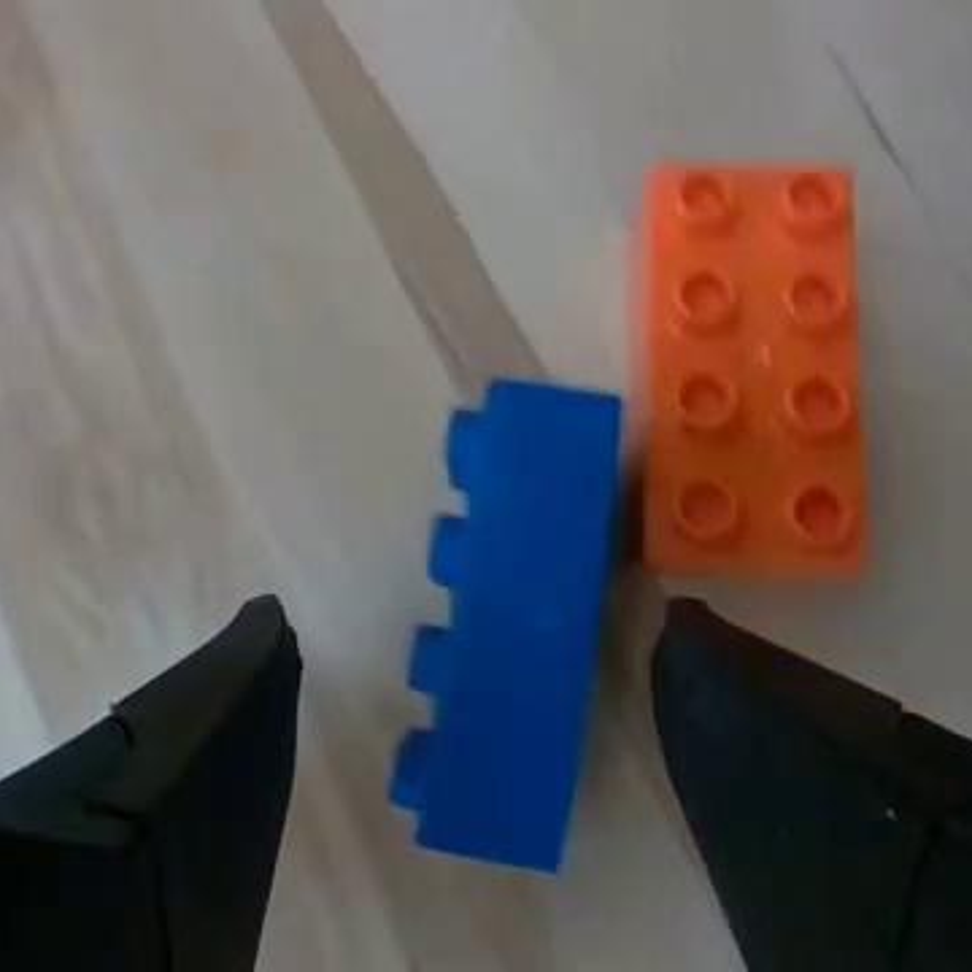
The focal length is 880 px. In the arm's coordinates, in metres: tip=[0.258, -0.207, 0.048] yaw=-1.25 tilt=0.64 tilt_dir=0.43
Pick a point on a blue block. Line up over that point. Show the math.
Blue block: pixel (500, 665)
Going straight down, the gripper lands at: (472, 653)
Offset right in the picture ≈ 0.004 m
Offset up in the picture ≈ -0.001 m
Picture right, in the arm's axes = (cos(yaw), sin(yaw)) = (cos(-1.25), sin(-1.25)) = (0.315, -0.949)
Picture up, in the arm's axes = (-sin(yaw), cos(yaw)) = (0.949, 0.315)
Move = offset right × picture right + offset up × picture up = 0.004 × (0.315, -0.949) + (-0.001) × (0.949, 0.315) = (0.000, -0.004) m
New position = tip + move = (0.258, -0.207) + (0.000, -0.004) = (0.258, -0.211) m
Length of the move = √(0.000² + (-0.004)²) = 0.004 m
Lined up before moving (within 0.02 m)? 0.004 < 0.02, so yes
